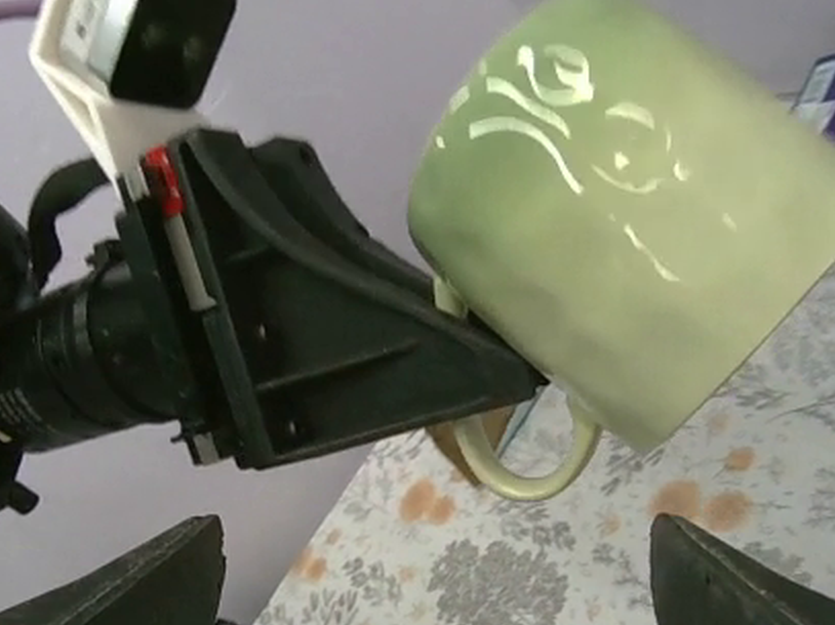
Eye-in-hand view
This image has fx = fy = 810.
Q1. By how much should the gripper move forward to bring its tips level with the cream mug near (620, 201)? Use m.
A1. approximately 0.063 m

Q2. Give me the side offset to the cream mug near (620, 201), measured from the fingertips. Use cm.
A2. 3.8 cm to the right

